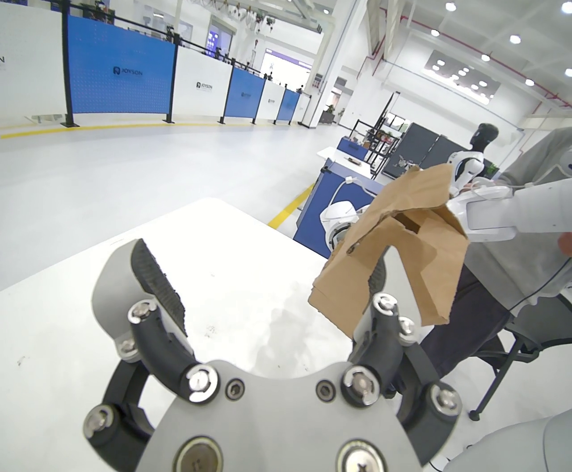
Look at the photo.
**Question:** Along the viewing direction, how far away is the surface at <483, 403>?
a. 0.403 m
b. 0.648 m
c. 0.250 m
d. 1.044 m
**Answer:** d

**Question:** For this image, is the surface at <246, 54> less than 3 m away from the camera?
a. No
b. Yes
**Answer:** a

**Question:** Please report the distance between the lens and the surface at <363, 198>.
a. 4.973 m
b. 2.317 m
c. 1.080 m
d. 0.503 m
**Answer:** c

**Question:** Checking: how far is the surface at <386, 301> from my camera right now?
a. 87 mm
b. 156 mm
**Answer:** a

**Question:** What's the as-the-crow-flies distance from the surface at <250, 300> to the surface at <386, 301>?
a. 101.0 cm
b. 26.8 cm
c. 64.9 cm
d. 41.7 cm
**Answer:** d

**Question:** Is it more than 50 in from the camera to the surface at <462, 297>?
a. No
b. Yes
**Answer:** a

